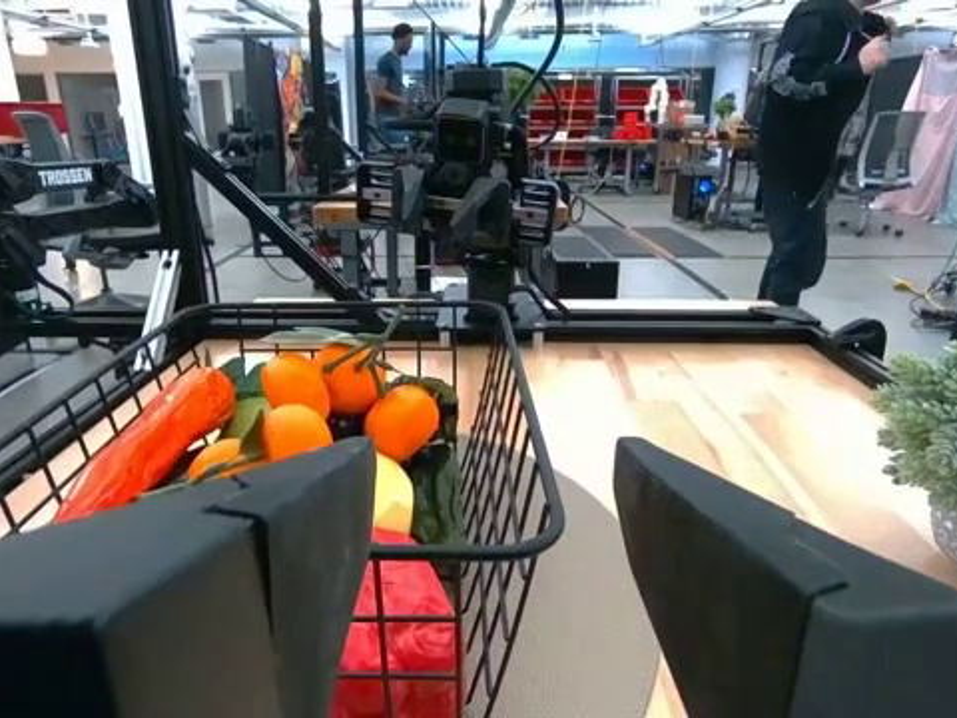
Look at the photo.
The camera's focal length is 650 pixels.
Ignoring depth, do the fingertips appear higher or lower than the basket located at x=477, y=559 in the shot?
higher
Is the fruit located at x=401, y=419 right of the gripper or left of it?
left
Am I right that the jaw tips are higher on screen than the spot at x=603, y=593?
yes
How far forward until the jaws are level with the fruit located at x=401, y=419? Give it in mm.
229 millimetres
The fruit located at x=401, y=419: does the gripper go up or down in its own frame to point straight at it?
down
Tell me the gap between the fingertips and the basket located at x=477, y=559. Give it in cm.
9.3 centimetres
